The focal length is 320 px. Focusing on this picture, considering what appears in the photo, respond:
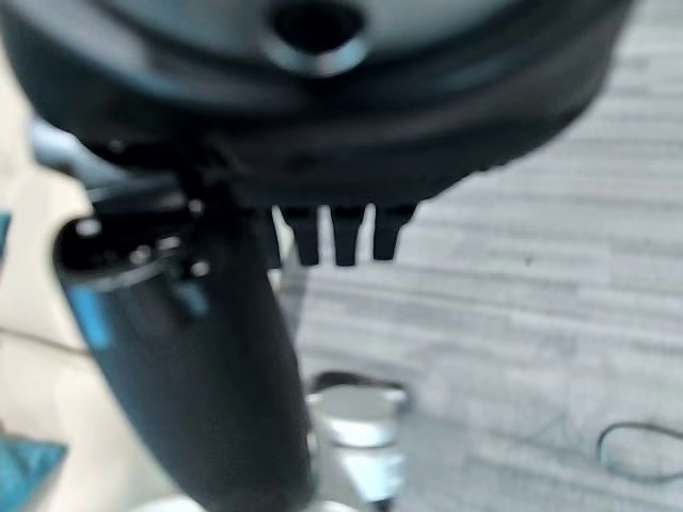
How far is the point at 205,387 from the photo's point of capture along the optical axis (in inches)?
2.80

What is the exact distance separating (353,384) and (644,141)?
28.83 inches

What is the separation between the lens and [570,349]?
56.1cm

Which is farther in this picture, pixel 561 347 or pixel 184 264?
pixel 561 347

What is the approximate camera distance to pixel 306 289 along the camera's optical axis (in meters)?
0.733

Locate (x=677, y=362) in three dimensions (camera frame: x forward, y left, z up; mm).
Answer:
(515, -546, -154)

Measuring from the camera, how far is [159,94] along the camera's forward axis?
4.4 cm

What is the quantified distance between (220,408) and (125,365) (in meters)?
0.023

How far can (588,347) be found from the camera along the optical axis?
555 mm

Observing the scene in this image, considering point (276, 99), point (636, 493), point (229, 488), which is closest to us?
point (276, 99)

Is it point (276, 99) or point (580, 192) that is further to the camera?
point (580, 192)

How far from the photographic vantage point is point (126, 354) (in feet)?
0.206

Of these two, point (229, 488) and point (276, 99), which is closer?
point (276, 99)

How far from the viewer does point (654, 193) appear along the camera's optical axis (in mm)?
584

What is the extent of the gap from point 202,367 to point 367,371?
61.0 centimetres

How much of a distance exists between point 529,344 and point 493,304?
89 millimetres

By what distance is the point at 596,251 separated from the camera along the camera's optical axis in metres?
0.586

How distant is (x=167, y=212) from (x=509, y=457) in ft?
2.199

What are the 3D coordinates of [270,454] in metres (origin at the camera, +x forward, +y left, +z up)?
(0.093, 0.020, -0.054)

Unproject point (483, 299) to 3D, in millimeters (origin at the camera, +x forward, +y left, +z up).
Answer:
(616, -274, -61)

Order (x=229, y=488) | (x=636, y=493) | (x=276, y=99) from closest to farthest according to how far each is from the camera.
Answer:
(x=276, y=99), (x=229, y=488), (x=636, y=493)

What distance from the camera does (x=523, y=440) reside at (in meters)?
0.548

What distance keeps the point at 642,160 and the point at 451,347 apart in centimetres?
50.4
